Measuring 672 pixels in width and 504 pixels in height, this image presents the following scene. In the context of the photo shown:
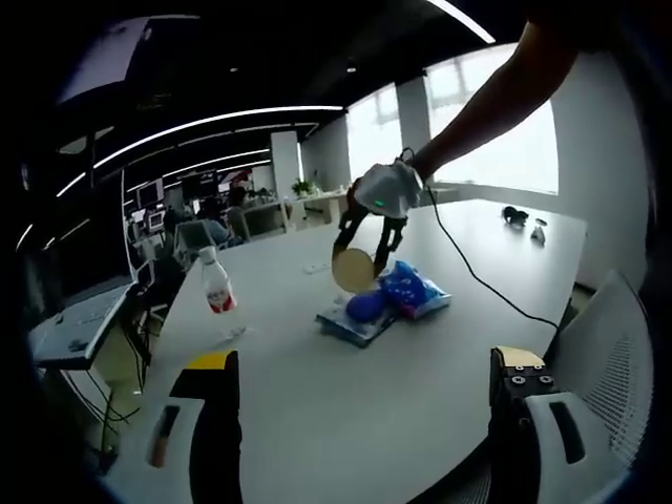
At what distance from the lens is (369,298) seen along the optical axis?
422 millimetres

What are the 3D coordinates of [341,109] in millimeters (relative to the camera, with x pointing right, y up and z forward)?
(-345, 3306, 4108)

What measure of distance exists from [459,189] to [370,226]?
2.056m

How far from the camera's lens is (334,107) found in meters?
3.932

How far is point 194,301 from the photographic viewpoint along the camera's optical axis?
507mm

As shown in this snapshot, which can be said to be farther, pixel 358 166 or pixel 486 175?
pixel 358 166

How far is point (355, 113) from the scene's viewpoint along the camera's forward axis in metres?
4.022

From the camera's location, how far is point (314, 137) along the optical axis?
5616 millimetres

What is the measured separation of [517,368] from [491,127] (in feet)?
1.086

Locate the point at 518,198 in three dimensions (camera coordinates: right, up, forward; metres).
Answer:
(1.756, 0.658, 1.898)

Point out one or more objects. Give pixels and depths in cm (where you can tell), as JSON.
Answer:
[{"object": "blue bag", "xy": [412, 293], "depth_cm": 41.2}, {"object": "flat pack", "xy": [352, 323], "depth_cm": 38.1}, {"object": "red label", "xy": [216, 292], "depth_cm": 32.5}, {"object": "black cable", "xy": [473, 274]}]

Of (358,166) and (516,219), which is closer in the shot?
(516,219)

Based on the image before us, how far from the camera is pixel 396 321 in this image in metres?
0.388

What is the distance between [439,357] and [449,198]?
8.638 feet

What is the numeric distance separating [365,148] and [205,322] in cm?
440.7

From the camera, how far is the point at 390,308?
0.421m

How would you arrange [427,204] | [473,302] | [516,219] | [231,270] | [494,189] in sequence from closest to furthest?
[473,302] < [231,270] < [516,219] < [494,189] < [427,204]

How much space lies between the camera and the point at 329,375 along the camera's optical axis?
283 millimetres
